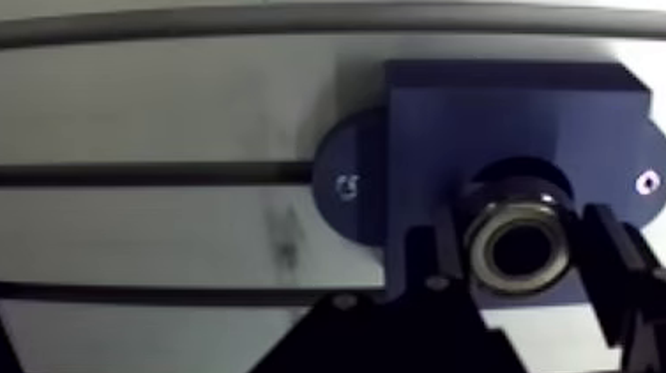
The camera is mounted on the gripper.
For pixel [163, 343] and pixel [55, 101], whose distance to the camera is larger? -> pixel [163, 343]
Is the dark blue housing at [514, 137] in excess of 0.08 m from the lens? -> Yes
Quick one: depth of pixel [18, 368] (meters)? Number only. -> 0.266
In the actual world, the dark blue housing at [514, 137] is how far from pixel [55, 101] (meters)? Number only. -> 0.143
